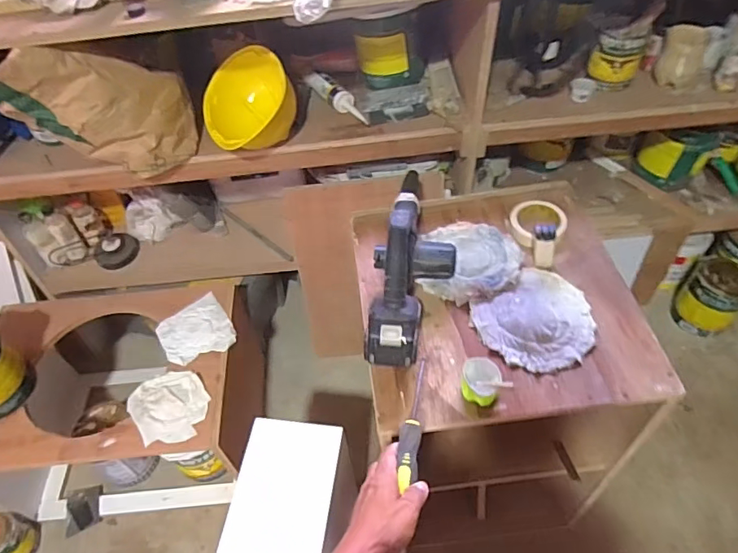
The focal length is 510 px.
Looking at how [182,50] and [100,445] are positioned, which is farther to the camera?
[182,50]

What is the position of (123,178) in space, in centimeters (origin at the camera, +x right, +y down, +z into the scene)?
(-58.6, -23.4, 119.8)

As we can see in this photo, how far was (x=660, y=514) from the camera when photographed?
51.96 inches

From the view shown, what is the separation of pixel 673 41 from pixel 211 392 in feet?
4.360

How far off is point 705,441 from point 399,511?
1314mm

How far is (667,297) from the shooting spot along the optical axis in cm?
172.0

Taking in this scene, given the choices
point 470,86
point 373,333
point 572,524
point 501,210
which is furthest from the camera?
point 572,524

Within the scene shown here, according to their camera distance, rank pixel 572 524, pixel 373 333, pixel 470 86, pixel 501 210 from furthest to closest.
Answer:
1. pixel 572 524
2. pixel 470 86
3. pixel 501 210
4. pixel 373 333

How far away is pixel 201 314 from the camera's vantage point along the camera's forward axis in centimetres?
129.2

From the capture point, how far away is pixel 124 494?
1.425 metres

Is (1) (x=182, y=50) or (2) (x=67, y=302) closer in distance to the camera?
(1) (x=182, y=50)

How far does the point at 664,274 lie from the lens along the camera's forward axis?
1.675 metres

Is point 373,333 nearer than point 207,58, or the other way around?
point 373,333

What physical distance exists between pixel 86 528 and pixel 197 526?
325 millimetres

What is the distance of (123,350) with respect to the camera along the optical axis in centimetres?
174.2

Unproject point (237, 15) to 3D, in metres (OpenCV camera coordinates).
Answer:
(-0.236, -0.466, 0.905)

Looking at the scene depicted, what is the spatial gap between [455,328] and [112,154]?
2.651ft

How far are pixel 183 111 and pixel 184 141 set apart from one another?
0.066 metres

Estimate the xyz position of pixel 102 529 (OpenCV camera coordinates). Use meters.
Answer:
(-0.723, 0.686, 1.361)

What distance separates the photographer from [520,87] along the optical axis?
4.169ft

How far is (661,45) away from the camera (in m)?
1.215

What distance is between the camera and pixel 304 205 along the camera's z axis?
1.329 metres

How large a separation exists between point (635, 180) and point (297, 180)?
3.352 ft
